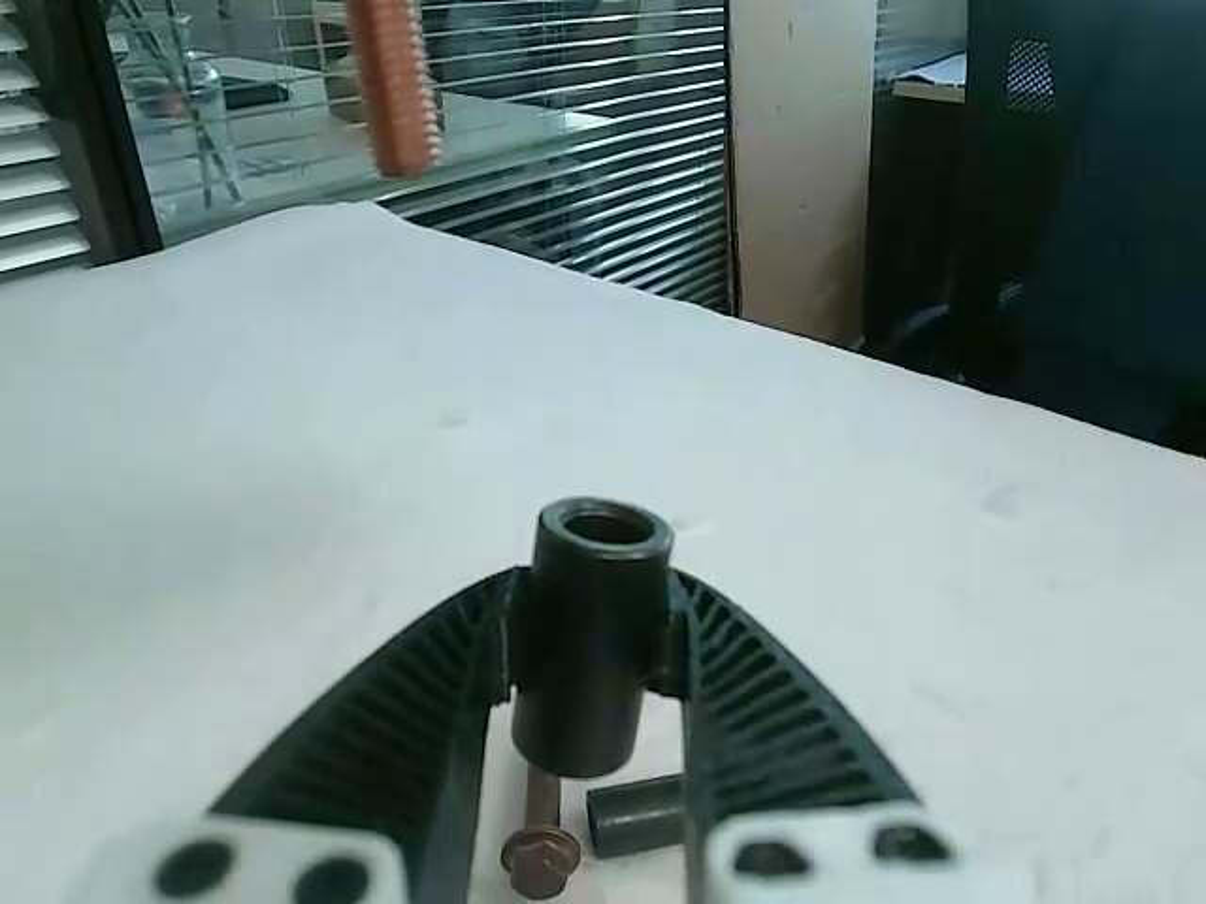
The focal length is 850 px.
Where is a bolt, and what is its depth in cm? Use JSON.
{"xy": [541, 855], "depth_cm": 22.6}
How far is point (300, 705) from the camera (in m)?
0.29
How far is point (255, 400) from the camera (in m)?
0.48
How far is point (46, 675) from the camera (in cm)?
30.2
